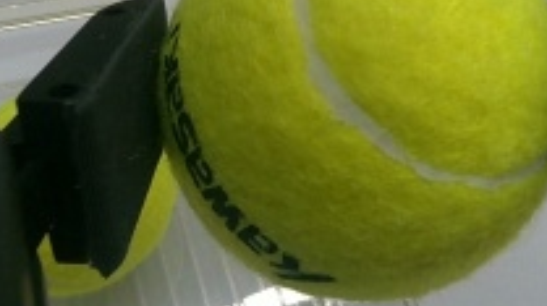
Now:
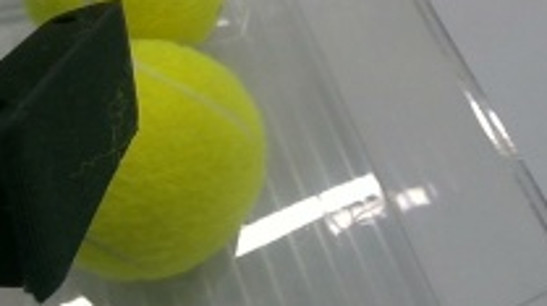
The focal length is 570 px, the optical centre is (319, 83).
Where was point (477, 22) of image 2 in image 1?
hidden
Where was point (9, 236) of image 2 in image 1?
on the gripper
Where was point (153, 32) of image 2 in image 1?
hidden
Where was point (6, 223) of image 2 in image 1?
on the gripper
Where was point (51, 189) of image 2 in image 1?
on the gripper
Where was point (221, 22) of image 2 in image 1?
hidden
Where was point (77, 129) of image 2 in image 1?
on the gripper
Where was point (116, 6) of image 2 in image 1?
on the gripper
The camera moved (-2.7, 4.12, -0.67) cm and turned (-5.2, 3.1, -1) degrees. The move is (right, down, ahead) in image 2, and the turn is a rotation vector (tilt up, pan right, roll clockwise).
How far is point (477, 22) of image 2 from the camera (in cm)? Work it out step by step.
In image 1: hidden, so can't triangulate
Depth ≈ 27.1 cm
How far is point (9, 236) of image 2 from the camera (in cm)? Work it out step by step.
In image 1: it moves with the camera, so can't triangulate
Depth ≈ 7.1 cm
